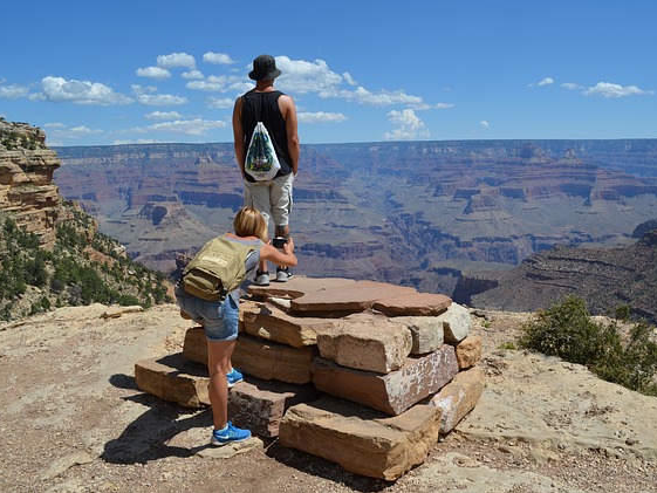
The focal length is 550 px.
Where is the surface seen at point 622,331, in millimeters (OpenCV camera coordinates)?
(7761, 2258, 14392)

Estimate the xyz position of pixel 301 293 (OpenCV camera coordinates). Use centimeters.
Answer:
(-37, 64, 760)

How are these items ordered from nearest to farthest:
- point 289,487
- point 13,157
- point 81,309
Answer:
point 289,487, point 81,309, point 13,157

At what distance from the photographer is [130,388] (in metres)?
8.11

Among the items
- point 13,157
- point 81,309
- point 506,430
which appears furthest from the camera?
point 13,157

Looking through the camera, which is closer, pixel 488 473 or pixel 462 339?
pixel 488 473

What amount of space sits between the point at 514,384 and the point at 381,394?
3263 mm

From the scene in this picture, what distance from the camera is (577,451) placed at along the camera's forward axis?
6191 millimetres

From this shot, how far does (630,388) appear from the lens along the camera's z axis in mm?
8847

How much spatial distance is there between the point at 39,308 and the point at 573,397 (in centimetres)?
2026

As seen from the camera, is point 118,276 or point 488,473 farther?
point 118,276

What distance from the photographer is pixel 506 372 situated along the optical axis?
8719 mm

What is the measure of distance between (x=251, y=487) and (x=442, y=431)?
233 centimetres

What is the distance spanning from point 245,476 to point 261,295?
273 centimetres

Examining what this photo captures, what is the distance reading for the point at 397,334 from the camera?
6.02 metres

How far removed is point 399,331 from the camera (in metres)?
6.09

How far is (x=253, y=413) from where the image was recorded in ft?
20.8

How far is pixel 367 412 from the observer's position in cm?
592

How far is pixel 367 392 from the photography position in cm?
592

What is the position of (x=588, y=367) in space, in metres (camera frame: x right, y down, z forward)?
(4.45, 2.06, 9.34)

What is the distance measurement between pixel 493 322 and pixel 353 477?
9.23 metres

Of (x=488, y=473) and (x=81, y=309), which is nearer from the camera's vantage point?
(x=488, y=473)

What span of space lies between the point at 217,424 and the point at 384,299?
2591 millimetres
